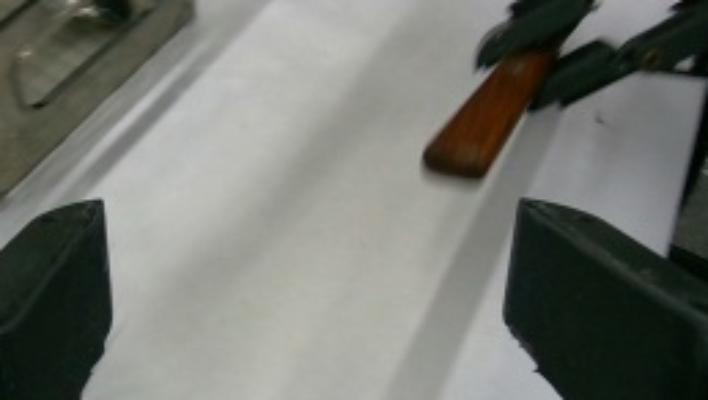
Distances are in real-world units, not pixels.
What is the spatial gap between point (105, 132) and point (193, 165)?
42mm

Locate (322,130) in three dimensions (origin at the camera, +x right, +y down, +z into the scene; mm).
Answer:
(-15, -32, 275)

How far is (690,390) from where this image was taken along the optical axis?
0.07 meters

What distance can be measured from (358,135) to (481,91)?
0.08 metres

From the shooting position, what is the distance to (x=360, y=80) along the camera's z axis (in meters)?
0.30

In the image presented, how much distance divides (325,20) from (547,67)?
135 millimetres

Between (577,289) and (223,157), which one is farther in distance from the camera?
(223,157)

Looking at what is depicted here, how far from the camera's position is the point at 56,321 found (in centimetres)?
7.2

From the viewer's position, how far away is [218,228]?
9.32 inches

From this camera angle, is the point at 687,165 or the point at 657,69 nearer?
the point at 657,69

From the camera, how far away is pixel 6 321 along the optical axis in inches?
2.38

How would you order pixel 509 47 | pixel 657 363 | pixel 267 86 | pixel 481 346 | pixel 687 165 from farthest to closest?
pixel 687 165, pixel 267 86, pixel 481 346, pixel 509 47, pixel 657 363

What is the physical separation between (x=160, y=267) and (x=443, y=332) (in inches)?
4.40

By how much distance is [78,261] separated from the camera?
0.08m

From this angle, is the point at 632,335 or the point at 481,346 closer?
the point at 632,335

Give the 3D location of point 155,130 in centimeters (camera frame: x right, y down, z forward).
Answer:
(-8.8, -3.1, 25.3)

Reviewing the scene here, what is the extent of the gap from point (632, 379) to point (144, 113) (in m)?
0.23

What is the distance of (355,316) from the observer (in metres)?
0.23

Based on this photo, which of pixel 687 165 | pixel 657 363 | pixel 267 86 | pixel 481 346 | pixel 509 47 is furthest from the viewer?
pixel 687 165

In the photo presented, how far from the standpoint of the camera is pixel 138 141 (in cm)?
24.9

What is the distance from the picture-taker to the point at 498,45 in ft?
0.69

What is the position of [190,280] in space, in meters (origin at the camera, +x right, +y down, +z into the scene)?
(-0.063, 0.031, 0.222)
